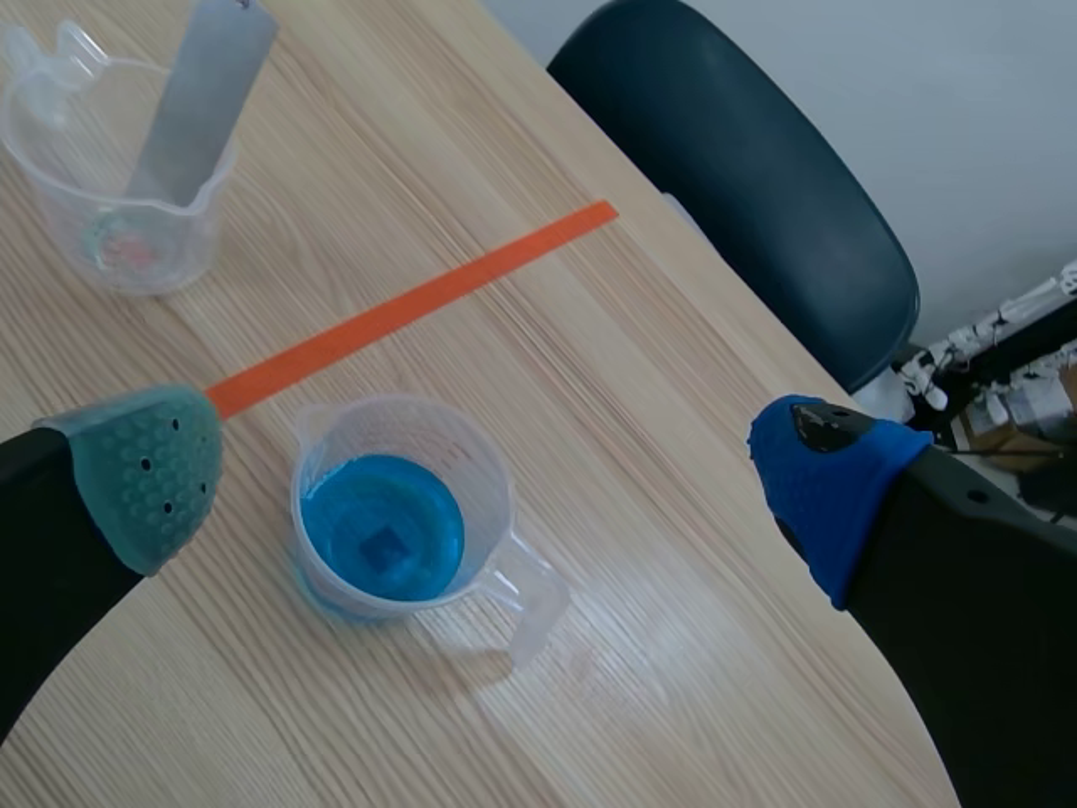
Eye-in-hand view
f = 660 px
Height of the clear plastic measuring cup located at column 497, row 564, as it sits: 8.4 centimetres
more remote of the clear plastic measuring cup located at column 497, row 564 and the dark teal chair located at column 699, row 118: the dark teal chair
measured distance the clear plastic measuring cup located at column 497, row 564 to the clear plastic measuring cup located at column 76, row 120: 32.2 centimetres
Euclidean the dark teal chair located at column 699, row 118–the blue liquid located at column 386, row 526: 49.1 centimetres
